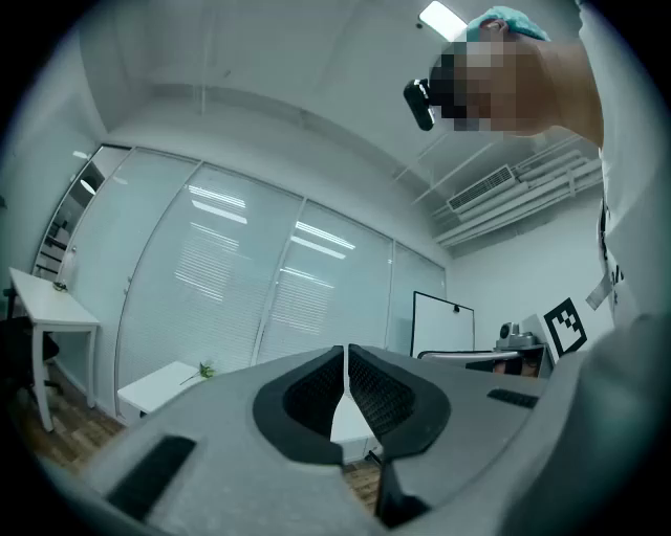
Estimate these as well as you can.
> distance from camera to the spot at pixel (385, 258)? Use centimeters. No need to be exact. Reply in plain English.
The estimated depth of the spot at pixel (385, 258) from the camera is 166 cm.
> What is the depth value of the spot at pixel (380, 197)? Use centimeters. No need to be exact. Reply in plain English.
Looking through the camera, the spot at pixel (380, 197) is about 187 cm away.
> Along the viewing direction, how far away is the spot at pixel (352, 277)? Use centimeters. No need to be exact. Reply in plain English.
Looking through the camera, the spot at pixel (352, 277) is about 143 cm away.
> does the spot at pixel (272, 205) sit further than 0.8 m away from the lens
yes
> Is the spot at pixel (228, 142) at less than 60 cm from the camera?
no
